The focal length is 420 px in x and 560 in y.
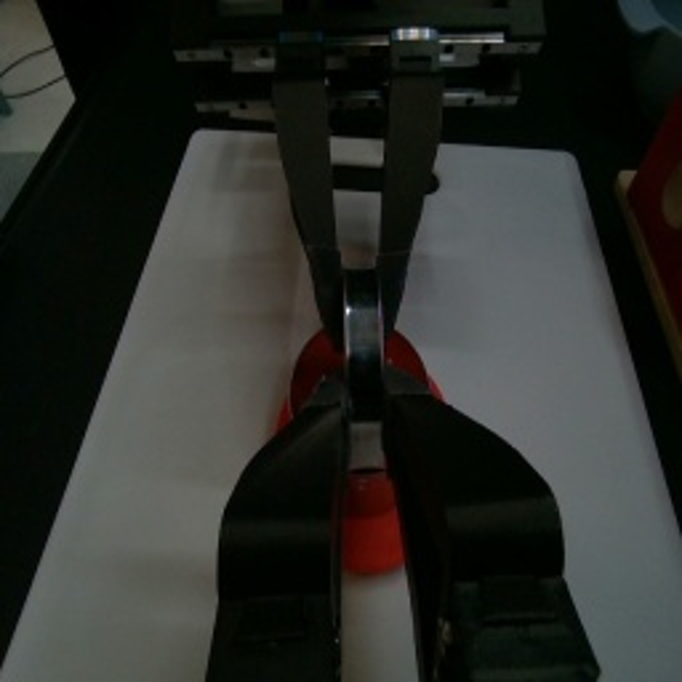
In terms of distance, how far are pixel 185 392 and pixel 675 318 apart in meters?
0.28

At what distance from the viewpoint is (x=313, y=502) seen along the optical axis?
7.5 cm

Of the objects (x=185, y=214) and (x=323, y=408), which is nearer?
(x=323, y=408)

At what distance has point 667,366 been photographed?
236 mm

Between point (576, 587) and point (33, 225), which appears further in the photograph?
point (33, 225)

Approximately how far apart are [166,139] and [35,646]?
0.27 m

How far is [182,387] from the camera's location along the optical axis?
23.5cm

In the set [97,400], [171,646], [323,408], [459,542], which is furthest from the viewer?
[97,400]

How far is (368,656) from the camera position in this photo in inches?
6.81

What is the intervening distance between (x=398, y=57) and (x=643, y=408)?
0.19m

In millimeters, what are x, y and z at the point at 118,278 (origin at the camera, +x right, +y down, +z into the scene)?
(-144, -31, 272)

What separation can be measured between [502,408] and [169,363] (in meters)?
0.19

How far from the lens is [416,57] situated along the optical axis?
0.16 m

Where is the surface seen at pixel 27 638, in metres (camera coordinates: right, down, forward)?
(-0.134, 0.096, 0.179)

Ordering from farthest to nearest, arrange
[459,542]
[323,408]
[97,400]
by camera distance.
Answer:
[97,400]
[323,408]
[459,542]

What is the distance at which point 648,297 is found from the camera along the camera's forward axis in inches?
10.23

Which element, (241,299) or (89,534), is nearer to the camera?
(89,534)

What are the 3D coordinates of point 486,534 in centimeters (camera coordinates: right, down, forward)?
(2.5, 2.4, 7.0)

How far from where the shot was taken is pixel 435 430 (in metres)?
0.10

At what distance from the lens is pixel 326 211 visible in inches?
6.65

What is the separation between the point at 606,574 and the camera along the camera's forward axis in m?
0.19

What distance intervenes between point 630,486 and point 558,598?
175mm

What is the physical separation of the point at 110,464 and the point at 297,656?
0.19 metres
